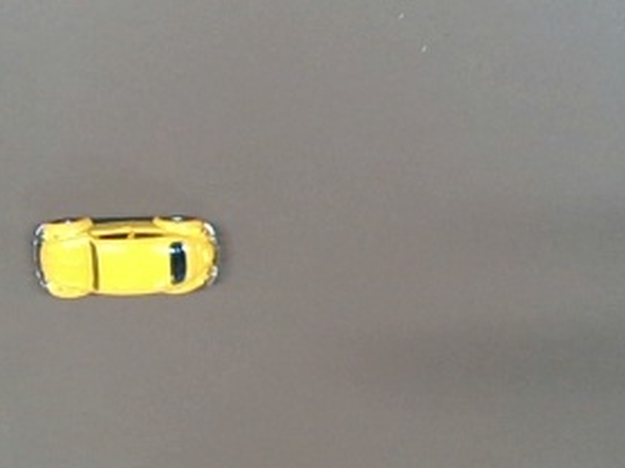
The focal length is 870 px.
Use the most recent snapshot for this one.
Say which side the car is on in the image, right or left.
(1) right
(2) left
2
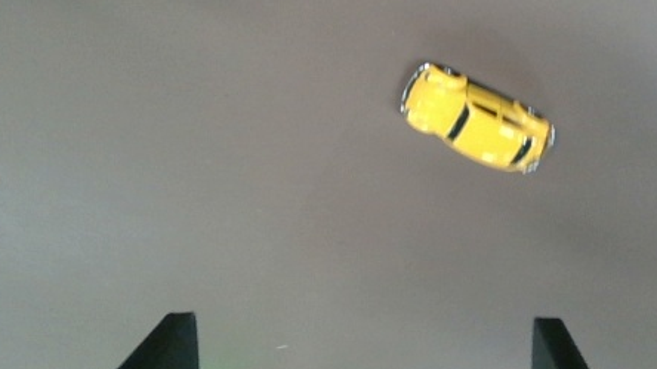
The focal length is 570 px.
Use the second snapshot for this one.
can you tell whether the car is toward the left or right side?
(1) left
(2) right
2
